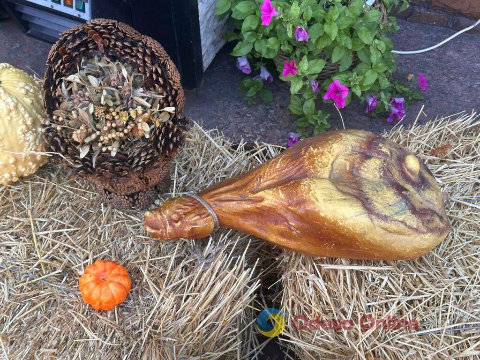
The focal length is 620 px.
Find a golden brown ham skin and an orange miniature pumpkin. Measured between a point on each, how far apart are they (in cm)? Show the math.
Golden brown ham skin: pixel (322, 201), depth: about 106.1 cm
Orange miniature pumpkin: pixel (104, 284), depth: about 110.7 cm
Offset in the image plane: about 40.8 cm
Depth offset = 110.7 - 106.1 = 4.6 cm
Distance = sqrt(offset in the image plane^2 + depth offset^2) = sqrt(40.8^2 + 4.6^2) = 41.1 cm
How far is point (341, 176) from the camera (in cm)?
109.0
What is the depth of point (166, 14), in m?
1.448
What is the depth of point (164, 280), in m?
1.161
